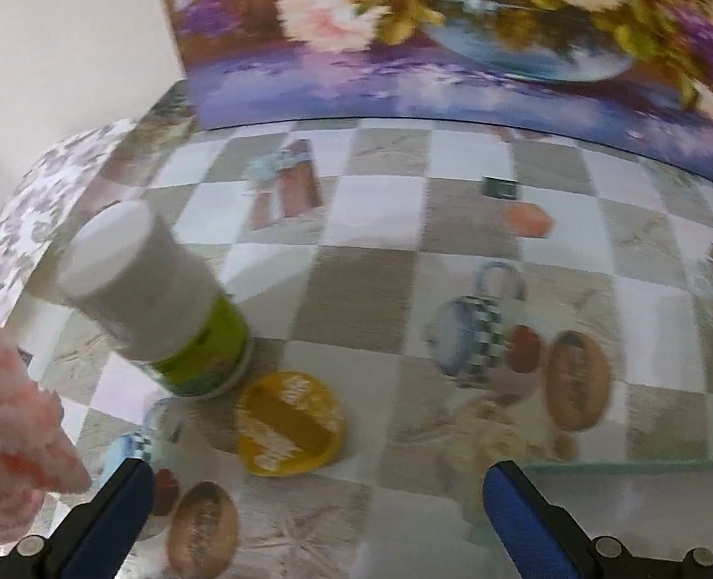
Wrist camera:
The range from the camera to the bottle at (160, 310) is 0.137 meters.
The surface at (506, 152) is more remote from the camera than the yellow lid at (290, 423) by 0.108 meters.
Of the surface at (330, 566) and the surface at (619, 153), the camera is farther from the surface at (619, 153).
